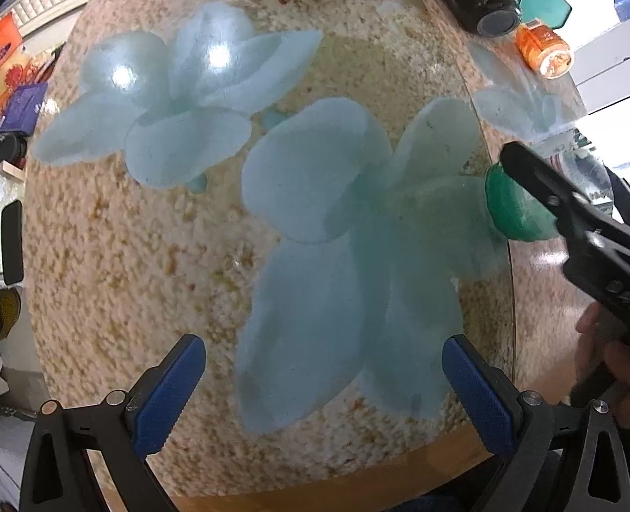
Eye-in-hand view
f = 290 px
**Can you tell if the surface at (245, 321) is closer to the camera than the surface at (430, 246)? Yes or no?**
Yes

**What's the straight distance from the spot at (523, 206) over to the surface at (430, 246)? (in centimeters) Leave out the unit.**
6.5

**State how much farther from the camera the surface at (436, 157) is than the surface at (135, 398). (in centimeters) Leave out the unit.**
9.7

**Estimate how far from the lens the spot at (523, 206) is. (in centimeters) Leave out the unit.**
13.4

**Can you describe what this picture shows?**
A gripper with two blue-padded fingers is over a speckled table decorated with large pale blue flowers, while a hand and another black tool are at the right near a clear container with a green lid, and assorted small items lie around the edges.

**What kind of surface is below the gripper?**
It is a speckled brown and beige tabletop with a pale blue flower design.

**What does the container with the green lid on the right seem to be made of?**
It seems to be made of clear plastic or glass.

